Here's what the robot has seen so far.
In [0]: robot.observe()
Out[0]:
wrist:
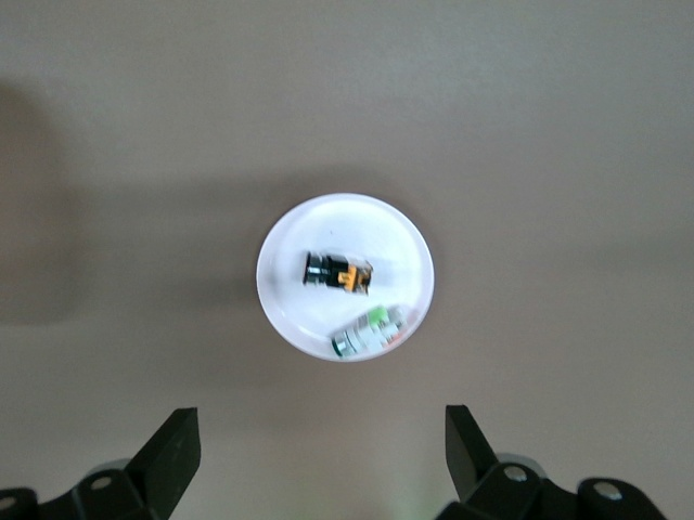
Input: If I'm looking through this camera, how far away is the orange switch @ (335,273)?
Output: The orange switch @ (335,273) is at a depth of 415 millimetres.
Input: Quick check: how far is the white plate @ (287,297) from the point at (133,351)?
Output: Measured in 3D, the distance from the white plate @ (287,297) to the point at (133,351) is 196 millimetres.
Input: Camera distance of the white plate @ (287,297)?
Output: The depth at the white plate @ (287,297) is 459 millimetres.
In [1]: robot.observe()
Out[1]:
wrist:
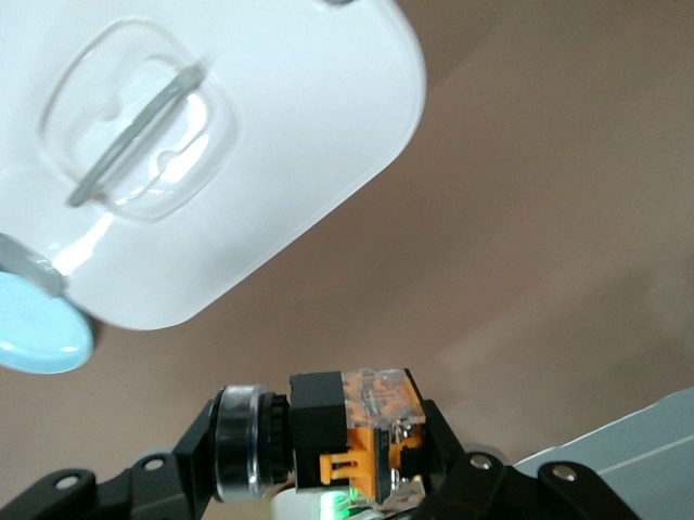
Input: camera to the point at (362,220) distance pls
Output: The point at (362,220) appears at a camera distance of 474 millimetres.
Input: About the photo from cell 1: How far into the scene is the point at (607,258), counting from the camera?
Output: From the lens, the point at (607,258) is about 495 millimetres away.
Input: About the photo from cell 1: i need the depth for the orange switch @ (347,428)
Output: The distance from the camera to the orange switch @ (347,428) is 121 millimetres.
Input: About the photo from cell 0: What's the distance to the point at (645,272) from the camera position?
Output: The point at (645,272) lies at roughly 452 millimetres from the camera.
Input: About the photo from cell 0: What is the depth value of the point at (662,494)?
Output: The point at (662,494) appears at a camera distance of 545 millimetres.
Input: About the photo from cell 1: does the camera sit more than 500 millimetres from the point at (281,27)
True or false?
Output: false
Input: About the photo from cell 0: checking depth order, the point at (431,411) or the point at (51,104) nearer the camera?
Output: Comparing the point at (431,411) with the point at (51,104), the nearer to the camera is the point at (51,104).
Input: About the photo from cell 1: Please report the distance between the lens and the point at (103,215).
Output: The z-distance from the camera to the point at (103,215) is 300 millimetres.
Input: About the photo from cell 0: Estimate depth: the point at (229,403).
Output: The depth at the point at (229,403) is 505 millimetres.
